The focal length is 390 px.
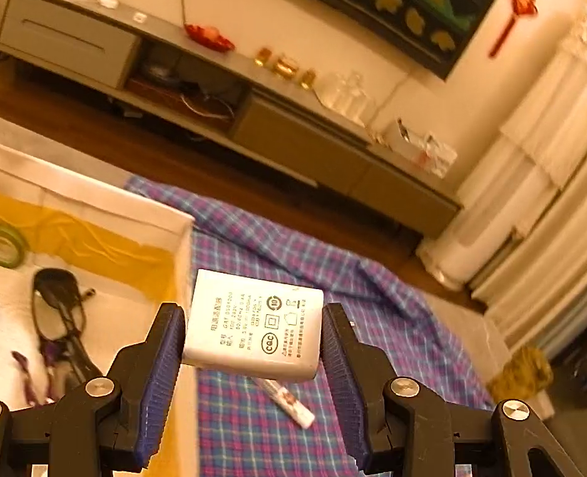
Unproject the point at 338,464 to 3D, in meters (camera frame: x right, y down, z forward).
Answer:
(0.051, 0.229, 0.344)

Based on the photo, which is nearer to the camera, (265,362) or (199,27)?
(265,362)

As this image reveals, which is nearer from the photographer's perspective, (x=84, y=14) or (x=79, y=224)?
(x=79, y=224)

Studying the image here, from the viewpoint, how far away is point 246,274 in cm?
48.9

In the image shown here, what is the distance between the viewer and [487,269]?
80.13 inches

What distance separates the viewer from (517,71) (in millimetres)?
1763

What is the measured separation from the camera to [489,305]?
2025 millimetres

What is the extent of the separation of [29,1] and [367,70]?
1530 mm

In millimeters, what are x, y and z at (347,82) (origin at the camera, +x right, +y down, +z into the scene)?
(249, -683, 1603)

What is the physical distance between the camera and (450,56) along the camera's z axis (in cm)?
159.0

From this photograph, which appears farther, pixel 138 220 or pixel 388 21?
pixel 388 21

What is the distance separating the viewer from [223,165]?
167.3 cm

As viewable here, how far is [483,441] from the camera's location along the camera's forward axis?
69 mm

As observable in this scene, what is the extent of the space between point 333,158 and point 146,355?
1.533 metres

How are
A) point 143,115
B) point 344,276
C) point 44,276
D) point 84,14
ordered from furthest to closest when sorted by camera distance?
point 143,115 > point 84,14 > point 344,276 > point 44,276

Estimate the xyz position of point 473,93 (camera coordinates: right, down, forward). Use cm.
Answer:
(99.6, -75.7, 183.0)

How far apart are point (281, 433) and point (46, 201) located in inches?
11.78

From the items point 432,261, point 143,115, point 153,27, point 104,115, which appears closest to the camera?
point 153,27

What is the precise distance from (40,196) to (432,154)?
192.3 centimetres

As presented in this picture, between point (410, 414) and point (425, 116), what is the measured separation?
205.6 centimetres

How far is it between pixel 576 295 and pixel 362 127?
1.324 meters

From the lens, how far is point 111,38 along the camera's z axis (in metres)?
1.176

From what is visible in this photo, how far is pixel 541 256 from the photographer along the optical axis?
69.01 inches
